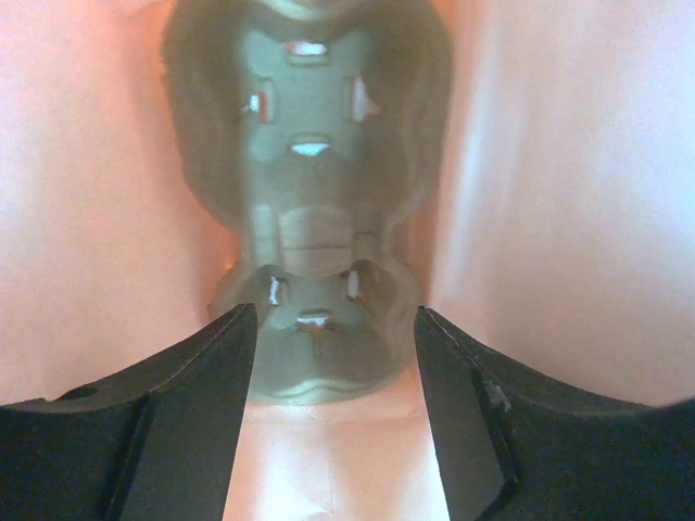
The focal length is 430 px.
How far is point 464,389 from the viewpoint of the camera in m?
0.09

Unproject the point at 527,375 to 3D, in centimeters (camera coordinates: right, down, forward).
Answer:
(3.9, 2.3, 8.7)

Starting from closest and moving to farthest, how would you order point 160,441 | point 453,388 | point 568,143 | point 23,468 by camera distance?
point 23,468
point 160,441
point 453,388
point 568,143

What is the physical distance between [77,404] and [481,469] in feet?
0.24

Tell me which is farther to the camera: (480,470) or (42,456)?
(480,470)

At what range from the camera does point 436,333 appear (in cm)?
12.1

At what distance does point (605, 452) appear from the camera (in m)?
0.05

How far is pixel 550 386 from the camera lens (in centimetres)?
8.0

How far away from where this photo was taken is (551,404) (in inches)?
2.69

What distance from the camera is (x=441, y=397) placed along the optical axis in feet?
0.38

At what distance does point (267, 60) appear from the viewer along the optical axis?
0.14m

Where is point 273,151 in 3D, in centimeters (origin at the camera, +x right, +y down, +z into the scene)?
(-2.4, -4.1, 15.5)

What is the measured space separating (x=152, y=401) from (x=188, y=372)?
0.02 metres

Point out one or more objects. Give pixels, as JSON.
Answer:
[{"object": "moulded tray", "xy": [316, 217]}]

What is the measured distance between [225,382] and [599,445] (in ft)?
0.29

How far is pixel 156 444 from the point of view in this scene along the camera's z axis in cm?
7.2

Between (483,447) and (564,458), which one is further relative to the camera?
(483,447)

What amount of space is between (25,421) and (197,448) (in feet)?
0.18
